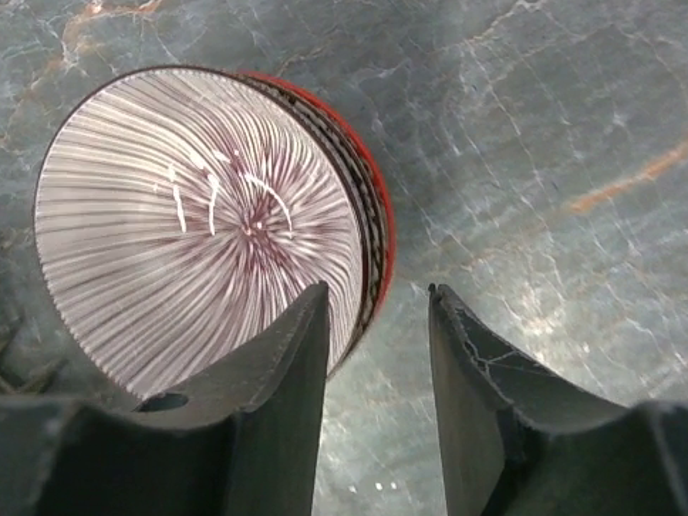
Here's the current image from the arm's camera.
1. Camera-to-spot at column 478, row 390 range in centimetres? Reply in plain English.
It's 8.0 cm away.
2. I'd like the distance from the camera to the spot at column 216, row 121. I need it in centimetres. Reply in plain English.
Approximately 18.6 cm.
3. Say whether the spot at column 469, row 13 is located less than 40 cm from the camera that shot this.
yes
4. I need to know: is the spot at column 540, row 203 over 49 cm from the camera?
no
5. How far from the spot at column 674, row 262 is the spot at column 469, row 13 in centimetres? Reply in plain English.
approx 13.7 cm
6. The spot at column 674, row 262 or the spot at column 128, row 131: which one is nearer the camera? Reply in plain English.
The spot at column 128, row 131 is closest.
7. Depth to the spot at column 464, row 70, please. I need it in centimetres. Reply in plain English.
Maybe 22.8 cm.
